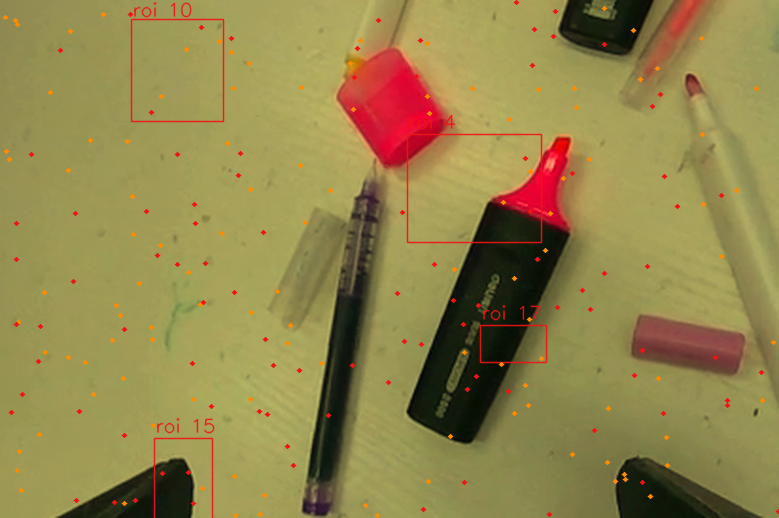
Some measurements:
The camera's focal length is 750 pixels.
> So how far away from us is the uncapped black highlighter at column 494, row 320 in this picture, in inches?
9.0 inches
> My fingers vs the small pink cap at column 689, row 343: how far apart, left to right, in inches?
3.2 inches right
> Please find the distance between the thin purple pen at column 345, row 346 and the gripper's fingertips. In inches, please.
4.2 inches
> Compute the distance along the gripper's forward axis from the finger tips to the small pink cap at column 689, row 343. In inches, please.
2.3 inches
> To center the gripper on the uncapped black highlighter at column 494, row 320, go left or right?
right
